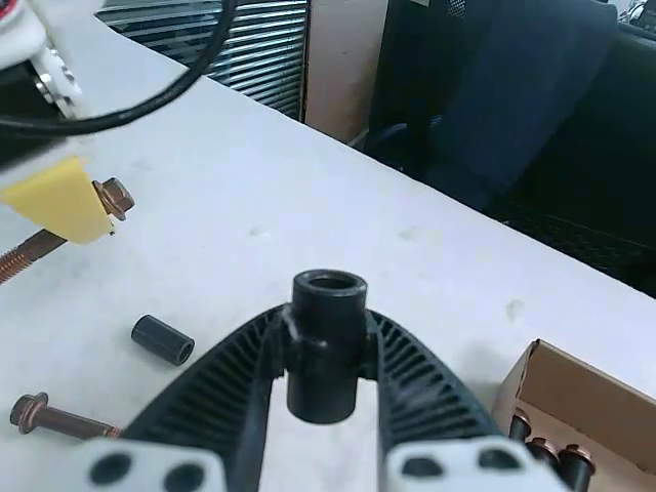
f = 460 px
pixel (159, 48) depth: 32.4 inches.
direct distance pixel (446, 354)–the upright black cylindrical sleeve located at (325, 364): 8.8 inches.
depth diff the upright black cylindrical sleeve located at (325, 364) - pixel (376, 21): -44.8 inches.
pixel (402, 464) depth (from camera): 2.9 inches.
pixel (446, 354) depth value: 12.6 inches.
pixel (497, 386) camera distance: 12.1 inches.
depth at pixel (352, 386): 4.8 inches.
